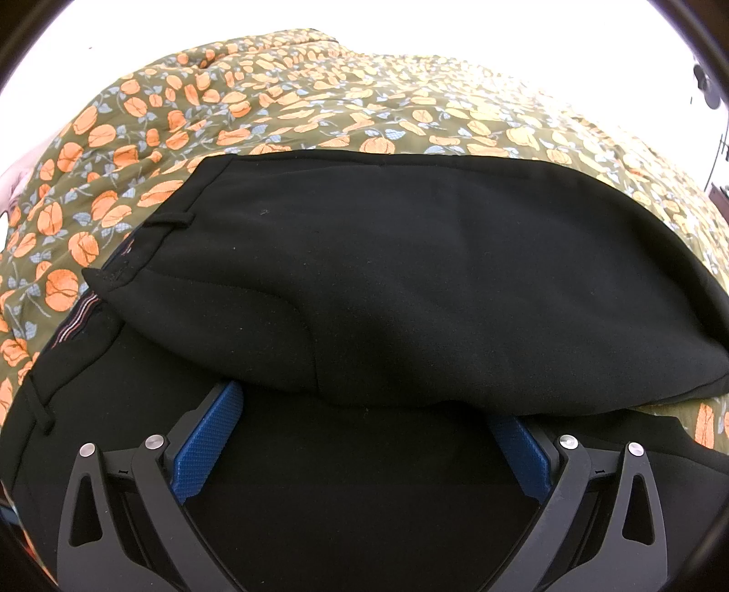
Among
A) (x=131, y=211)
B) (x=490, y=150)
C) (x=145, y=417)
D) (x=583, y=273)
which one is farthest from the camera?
(x=490, y=150)

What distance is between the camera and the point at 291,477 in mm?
81

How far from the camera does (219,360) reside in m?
0.095

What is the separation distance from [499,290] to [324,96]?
43.3 centimetres

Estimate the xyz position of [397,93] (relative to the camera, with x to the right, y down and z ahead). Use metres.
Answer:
(0.062, -0.354, 0.378)

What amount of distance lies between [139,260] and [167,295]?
0.048 m

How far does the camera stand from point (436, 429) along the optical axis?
0.091 metres

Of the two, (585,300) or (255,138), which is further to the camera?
(255,138)

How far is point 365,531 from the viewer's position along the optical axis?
0.224 feet

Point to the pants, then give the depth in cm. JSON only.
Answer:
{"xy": [409, 283], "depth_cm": 10.7}

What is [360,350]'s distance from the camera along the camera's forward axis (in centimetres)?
9.5

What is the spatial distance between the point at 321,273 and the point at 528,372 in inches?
3.30

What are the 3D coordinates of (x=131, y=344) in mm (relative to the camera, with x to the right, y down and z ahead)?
(-116, 22, 105)

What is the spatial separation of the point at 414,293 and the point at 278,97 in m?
0.477

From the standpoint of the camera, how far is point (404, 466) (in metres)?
0.083

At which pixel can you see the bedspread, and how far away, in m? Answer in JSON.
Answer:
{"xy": [319, 104], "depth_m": 0.329}

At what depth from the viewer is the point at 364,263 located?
0.365 ft

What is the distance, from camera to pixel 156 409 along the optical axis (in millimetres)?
90

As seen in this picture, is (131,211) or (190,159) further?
(190,159)
